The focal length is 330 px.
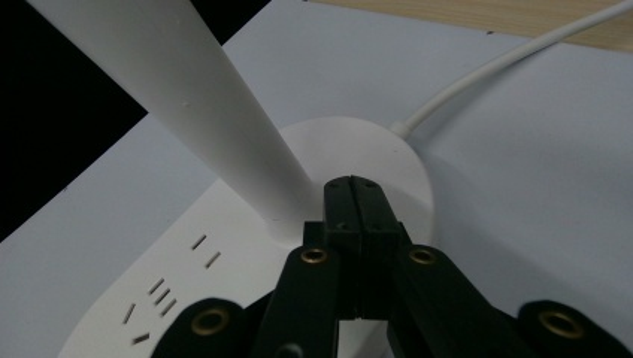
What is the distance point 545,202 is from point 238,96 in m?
0.123

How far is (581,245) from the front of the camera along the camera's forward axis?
11.4 centimetres

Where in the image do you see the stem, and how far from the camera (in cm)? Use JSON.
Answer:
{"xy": [187, 96], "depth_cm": 7.0}

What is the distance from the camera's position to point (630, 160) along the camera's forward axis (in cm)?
12.4

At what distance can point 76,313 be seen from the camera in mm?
185

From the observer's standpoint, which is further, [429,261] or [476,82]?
[476,82]

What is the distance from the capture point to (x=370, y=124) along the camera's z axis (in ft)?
0.466

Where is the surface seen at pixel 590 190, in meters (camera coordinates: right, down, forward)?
(0.105, 0.004, 0.123)

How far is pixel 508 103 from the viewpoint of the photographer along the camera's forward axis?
0.157 metres

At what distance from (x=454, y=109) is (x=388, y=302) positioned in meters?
0.125

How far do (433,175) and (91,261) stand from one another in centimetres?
21.1

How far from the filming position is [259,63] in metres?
0.261

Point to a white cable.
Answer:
(508, 63)

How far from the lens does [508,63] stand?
166mm

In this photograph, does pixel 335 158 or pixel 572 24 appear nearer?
pixel 335 158

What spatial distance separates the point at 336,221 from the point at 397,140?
0.067m

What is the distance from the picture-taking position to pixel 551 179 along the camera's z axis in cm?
13.1

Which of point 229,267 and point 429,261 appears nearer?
point 429,261

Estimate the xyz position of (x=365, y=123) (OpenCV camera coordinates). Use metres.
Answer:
(0.022, -0.025, 0.144)
